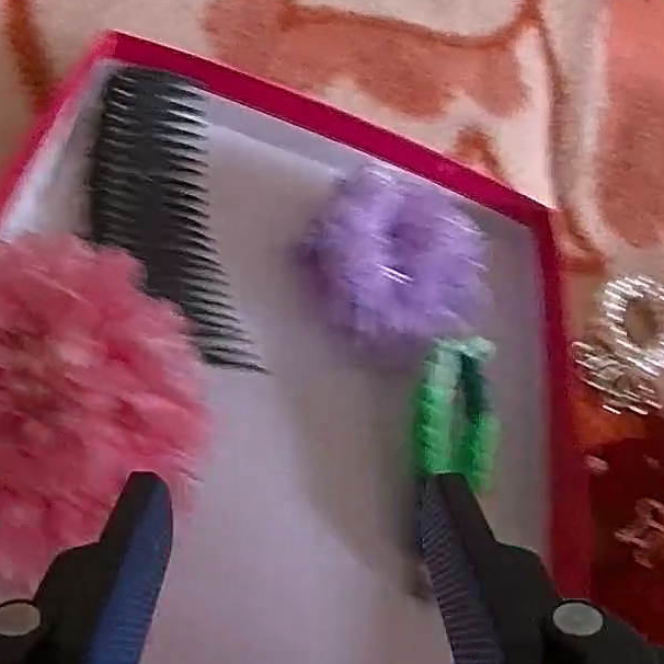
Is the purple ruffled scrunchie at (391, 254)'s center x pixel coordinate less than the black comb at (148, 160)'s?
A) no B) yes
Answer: A
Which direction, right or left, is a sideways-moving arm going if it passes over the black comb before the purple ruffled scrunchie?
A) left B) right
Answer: B
